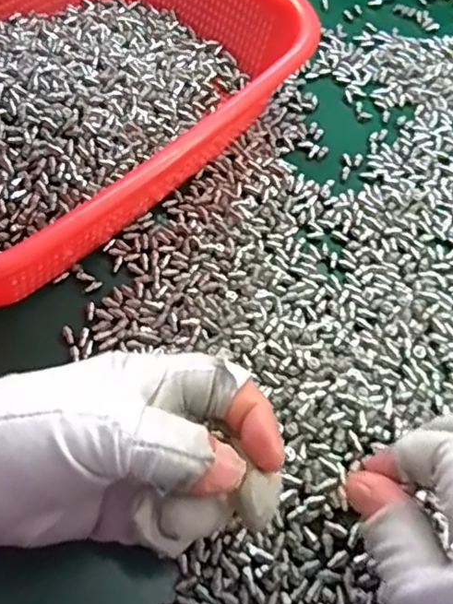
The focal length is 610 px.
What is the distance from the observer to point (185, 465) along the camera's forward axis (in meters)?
0.217

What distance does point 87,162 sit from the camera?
0.333 metres

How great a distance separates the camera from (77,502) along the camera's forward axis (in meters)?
0.232

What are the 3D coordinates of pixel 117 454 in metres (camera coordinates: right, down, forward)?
(-0.037, 0.049, 0.210)

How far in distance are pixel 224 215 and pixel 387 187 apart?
106 millimetres

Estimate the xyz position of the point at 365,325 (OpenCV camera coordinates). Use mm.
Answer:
(72, 10, 345)

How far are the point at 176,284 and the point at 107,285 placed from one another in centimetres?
3.8

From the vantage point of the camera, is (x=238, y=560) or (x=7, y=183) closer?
(x=238, y=560)

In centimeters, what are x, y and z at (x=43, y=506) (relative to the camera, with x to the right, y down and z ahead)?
(-6.5, 7.1, 22.5)

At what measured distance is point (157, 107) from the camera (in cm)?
37.1

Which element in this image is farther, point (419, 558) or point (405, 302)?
point (405, 302)

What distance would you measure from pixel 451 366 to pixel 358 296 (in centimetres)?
5.5

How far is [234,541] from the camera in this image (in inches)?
11.08

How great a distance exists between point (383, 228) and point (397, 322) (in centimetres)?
5.9

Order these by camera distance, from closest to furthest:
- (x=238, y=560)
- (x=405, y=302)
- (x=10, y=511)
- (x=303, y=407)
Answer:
(x=10, y=511) → (x=238, y=560) → (x=303, y=407) → (x=405, y=302)

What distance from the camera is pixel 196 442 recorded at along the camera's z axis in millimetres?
221

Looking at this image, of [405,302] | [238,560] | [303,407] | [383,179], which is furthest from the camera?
[383,179]

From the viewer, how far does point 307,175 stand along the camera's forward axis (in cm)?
38.6

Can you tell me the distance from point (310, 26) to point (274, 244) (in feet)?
0.433

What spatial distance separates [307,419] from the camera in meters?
0.308

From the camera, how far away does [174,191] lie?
36.3cm

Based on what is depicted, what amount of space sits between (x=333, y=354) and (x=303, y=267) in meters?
0.054
